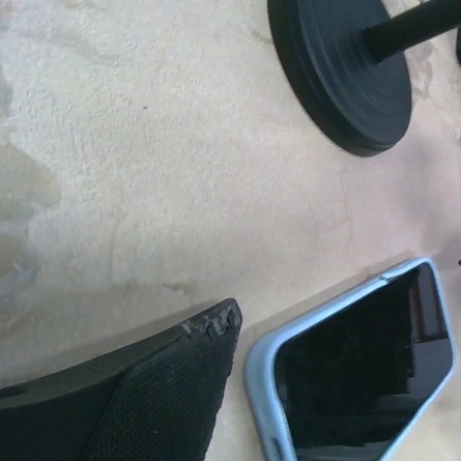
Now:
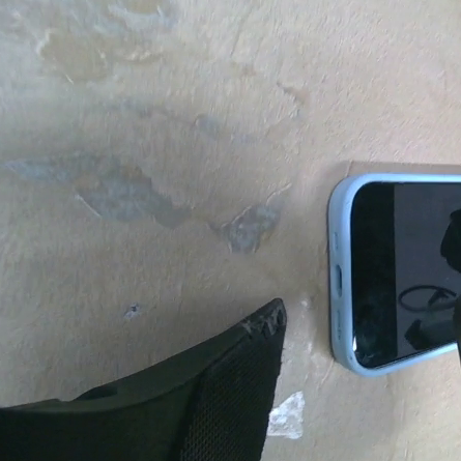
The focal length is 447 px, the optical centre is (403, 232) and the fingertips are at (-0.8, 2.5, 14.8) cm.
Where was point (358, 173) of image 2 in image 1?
[262, 333]
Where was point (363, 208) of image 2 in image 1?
[281, 370]
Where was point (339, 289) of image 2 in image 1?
[280, 460]
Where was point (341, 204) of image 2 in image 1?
[261, 379]
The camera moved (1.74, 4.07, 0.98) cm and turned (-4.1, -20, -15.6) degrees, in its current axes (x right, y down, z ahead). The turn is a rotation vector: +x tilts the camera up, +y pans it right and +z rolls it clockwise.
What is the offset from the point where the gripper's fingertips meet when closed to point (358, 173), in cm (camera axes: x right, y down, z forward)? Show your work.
Same point in image 1: (262, 333)
Lens distortion: small
Corrected for the turn = (262, 333) rotated by (4.1, 20, 15.6) degrees = (405, 277)
Disparity in y = 277 − 173 = 104 px
Pixels from centre = 277 − 232 = 45 px
Depth = (focal length × move down − pixels from centre × move ahead) / disparity = (447 × 4.07 − 45 × 0.98) / 104 = (1819.29 − 44.1) / 104 = 1775.19 / 104 = 17.1 cm
Right of the camera = (x − centre x) × depth / focal length = (358 − 403) × 17.1 / 447 = -1.7 cm
Down from the camera = (y − centre y) × depth / focal length = (173 − 232) × 17.1 / 447 = -2.3 cm
From the fingertips = (right, down, depth) − fingertips = (-1.7, -2.3, 17.1) − (-0.8, 2.5, 14.8) = (-0.9, -4.8, 2.3) cm
Would closing now pinch that exact spot? no
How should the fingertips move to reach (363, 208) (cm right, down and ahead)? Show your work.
Same point in image 1: (281, 370)
Lens distortion: small
Corrected for the turn = (281, 370) rotated by (4.1, 20, 15.6) degrees = (413, 316)
Disparity in y = 316 − 208 = 108 px
Pixels from centre = 316 − 232 = 84 px
Depth = (focal length × move down − pixels from centre × move ahead) / disparity = (447 × 4.07 − 84 × 0.98) / 108 = (1819.29 − 82.32) / 108 = 1736.97 / 108 = 16.1 cm
Right of the camera = (x − centre x) × depth / focal length = (363 − 403) × 16.1 / 447 = -1.4 cm
Down from the camera = (y − centre y) × depth / focal length = (208 − 232) × 16.1 / 447 = -0.9 cm
From the fingertips = (right, down, depth) − fingertips = (-1.4, -0.9, 16.1) − (-0.8, 2.5, 14.8) = (-0.6, -3.4, 1.3) cm
Would closing now pinch that exact spot? no
